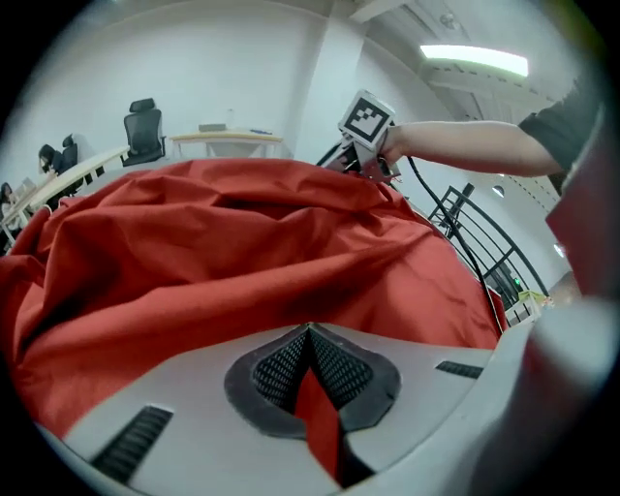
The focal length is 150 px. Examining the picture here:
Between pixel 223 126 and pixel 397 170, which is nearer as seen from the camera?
pixel 397 170

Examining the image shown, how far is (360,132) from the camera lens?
7.16 inches

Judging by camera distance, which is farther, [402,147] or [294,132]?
[294,132]

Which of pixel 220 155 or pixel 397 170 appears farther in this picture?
pixel 220 155

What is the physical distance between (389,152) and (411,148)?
40 millimetres

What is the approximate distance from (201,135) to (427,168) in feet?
14.923

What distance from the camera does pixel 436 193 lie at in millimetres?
3630

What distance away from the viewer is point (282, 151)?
2.009 meters

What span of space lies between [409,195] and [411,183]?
0.383 meters

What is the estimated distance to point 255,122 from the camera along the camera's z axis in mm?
1578

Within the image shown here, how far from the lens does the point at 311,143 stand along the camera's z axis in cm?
188.2

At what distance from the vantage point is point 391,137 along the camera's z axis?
0.193 meters

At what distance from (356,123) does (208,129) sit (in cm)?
161.1

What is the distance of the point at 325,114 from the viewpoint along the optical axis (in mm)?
1610

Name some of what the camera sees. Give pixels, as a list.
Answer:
- tablecloth [194,251]

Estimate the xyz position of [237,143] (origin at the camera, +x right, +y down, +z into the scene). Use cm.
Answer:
(-101.9, -148.3, 170.4)

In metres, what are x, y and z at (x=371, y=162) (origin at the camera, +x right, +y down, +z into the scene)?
(0.108, -0.149, 0.222)

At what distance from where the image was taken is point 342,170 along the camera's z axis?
0.859 feet
